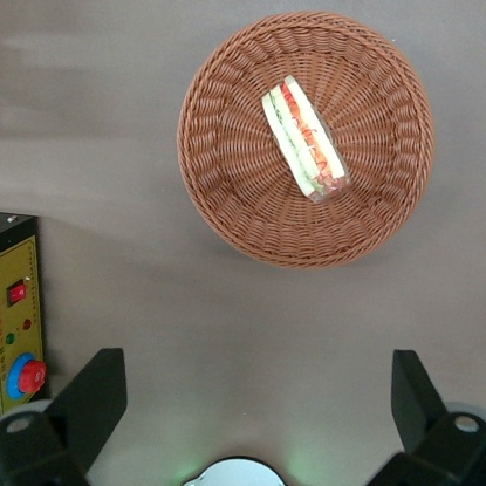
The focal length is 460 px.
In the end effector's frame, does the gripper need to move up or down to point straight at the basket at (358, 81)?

up

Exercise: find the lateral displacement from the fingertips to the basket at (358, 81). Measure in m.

0.089 meters right

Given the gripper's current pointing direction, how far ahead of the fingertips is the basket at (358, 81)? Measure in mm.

around 403 millimeters

